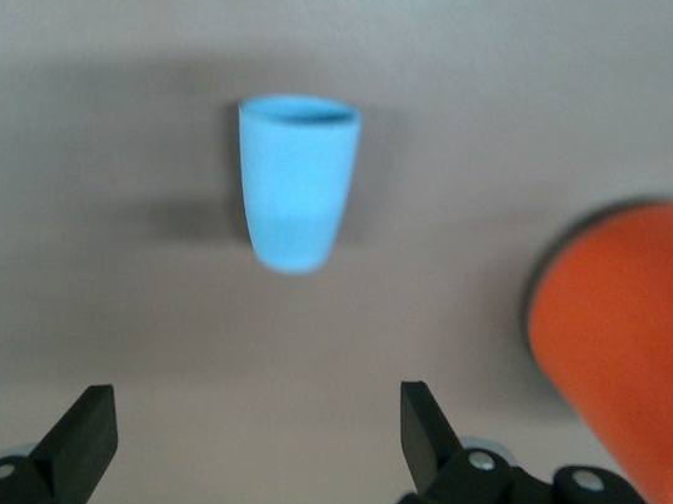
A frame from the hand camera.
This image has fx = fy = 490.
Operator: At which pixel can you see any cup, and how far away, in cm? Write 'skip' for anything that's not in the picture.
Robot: column 298, row 180, 29.5 centimeters
